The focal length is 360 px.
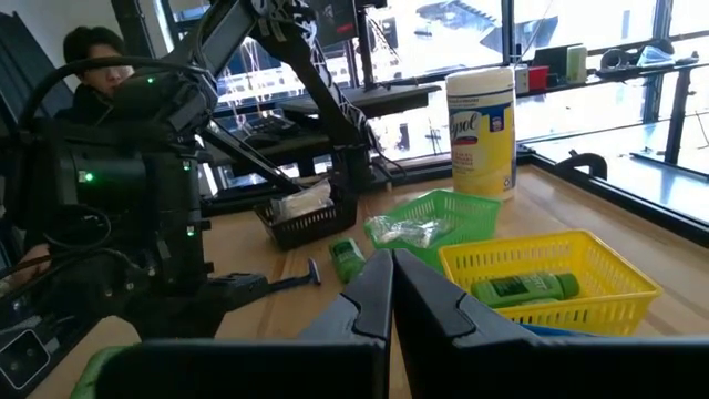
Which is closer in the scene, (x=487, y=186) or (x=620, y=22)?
(x=487, y=186)

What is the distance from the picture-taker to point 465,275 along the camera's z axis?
0.37m

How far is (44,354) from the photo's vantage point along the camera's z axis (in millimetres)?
371

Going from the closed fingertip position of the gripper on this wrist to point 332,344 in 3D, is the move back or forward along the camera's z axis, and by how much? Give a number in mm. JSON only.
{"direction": "back", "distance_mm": 74}

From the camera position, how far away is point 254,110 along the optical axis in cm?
341.3

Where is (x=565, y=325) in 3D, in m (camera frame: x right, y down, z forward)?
(0.160, 0.098, 0.279)

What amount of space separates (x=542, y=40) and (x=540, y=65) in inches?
53.30

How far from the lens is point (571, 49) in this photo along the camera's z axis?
7.244ft

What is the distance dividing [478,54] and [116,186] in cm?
369.2

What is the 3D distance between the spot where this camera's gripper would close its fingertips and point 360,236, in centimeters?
46.0

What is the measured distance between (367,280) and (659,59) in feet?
10.47

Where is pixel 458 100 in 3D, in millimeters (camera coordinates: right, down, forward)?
(153, -158, 568)

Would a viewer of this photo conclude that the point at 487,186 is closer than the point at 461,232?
No

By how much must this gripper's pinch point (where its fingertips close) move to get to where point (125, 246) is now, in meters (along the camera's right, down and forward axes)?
(-0.193, 0.018, 0.166)

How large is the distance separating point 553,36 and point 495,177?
3547mm

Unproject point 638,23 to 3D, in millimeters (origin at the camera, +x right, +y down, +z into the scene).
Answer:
(2605, -1654, 3336)

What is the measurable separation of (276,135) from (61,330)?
810 millimetres

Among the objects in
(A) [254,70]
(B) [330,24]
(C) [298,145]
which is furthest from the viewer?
(A) [254,70]

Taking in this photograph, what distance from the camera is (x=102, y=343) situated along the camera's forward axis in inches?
15.97

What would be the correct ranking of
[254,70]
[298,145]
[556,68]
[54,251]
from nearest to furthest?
[54,251] → [298,145] → [556,68] → [254,70]

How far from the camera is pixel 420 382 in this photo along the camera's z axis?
2.99 inches

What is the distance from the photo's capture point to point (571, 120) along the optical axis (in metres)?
3.34

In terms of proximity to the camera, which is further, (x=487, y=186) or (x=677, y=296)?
(x=487, y=186)

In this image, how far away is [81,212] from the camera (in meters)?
0.24

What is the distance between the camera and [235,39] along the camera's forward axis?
0.40 m

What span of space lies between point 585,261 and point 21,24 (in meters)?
3.52

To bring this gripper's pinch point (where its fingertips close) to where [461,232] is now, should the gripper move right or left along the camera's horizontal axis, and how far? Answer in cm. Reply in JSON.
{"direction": "right", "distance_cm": 10.8}
